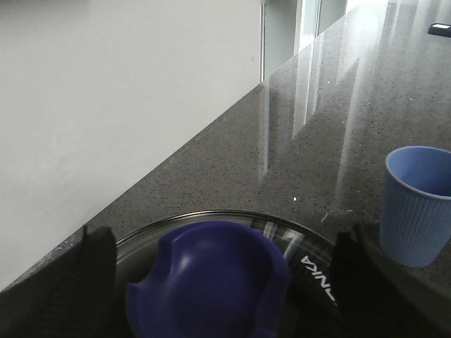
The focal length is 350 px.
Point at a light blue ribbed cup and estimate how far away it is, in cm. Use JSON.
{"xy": [416, 217], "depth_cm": 31.5}
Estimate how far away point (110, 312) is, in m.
0.17
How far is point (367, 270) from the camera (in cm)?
8.9
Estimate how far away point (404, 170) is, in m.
0.35
